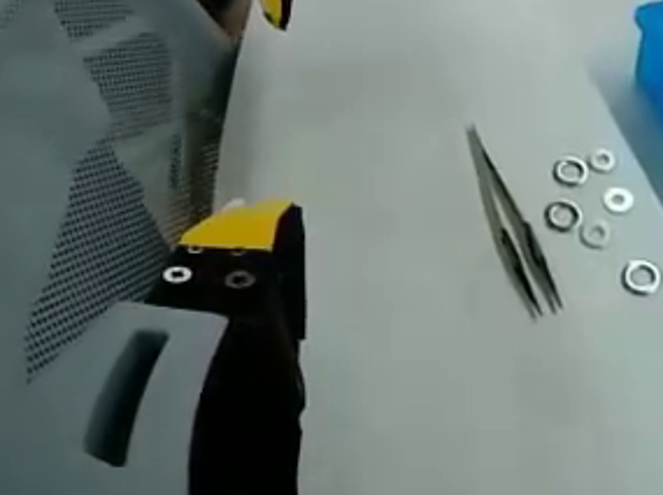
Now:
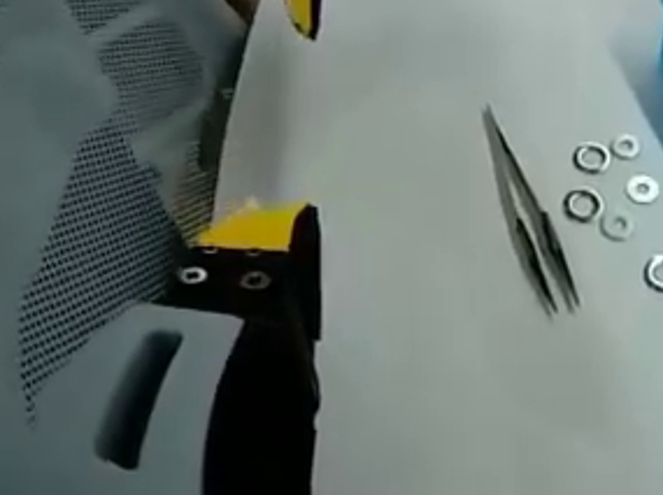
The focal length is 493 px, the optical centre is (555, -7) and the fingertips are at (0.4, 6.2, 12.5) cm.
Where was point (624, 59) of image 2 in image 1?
[600, 78]
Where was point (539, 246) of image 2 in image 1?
[523, 254]
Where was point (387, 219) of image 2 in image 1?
[375, 230]
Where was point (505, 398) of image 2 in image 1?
[495, 396]
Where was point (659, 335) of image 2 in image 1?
[636, 337]
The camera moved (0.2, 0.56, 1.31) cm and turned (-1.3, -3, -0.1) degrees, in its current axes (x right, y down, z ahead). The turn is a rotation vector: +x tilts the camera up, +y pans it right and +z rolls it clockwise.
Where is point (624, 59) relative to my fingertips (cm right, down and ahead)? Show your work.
In image 1: (600, 78)
Lens distortion: small
With the camera's turn undone = (600, 78) rotated by (1.3, 3, 0.1) degrees = (626, 67)
Disparity in y = 67 − 59 = 8 px, too small to triangulate
Depth by eye ≈ 30.7 cm
Right of the camera = (x − centre x) × depth ÷ focal length = (624 − 555) × 30.7 ÷ 493 = 4.3 cm
Down from the camera = (y − centre y) × depth ÷ focal length = (59 − (-7)) × 30.7 ÷ 493 = 4.1 cm
Offset = (right, down, depth) − fingertips = (4.3, 4.1, 30.7) − (0.4, 6.2, 12.5) = (3.9, -2.1, 18.2) cm
Between the fingers? no
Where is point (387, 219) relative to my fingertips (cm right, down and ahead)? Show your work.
In image 1: (375, 230)
Lens distortion: too large to triangulate
Depth by eye ≈ 20.6 cm
Right of the camera ≈ -8.0 cm
Down from the camera ≈ 10.7 cm
Offset = (right, down, depth) − fingertips = (-8.0, 10.7, 20.6) − (0.4, 6.2, 12.5) = (-8.4, 4.5, 8.1) cm
Between the fingers? no
